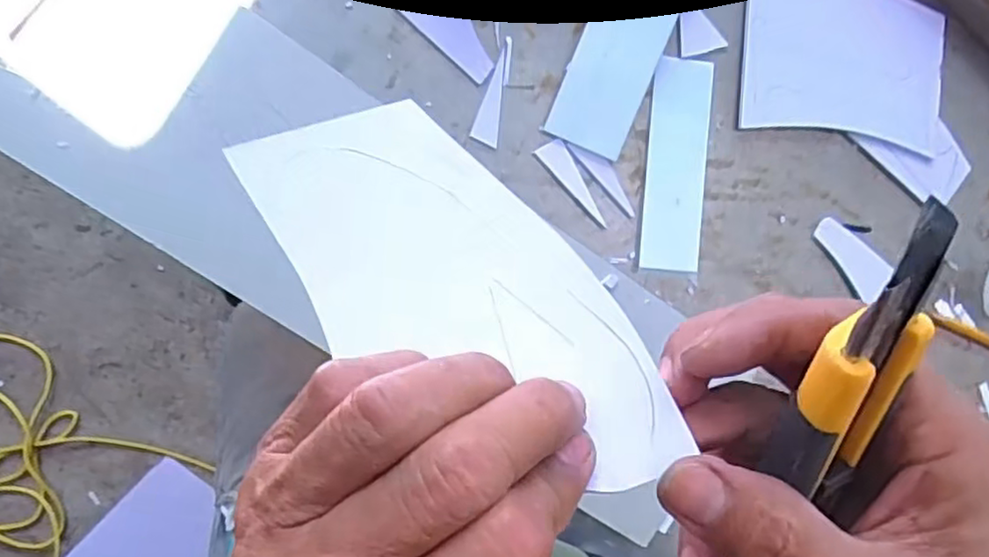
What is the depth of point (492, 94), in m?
0.403
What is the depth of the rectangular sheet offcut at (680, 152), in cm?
42.4
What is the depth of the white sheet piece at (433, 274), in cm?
20.4
